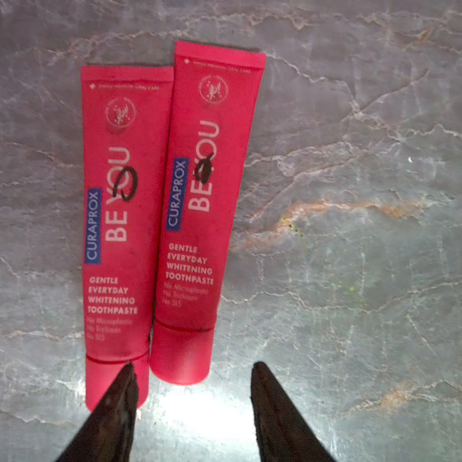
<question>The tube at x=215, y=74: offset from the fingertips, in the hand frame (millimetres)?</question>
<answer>right by 11, up by 94, forward by 85</answer>
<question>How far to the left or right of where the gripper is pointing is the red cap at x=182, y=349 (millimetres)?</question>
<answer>left by 5</answer>
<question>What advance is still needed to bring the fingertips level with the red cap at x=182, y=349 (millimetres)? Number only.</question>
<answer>16</answer>
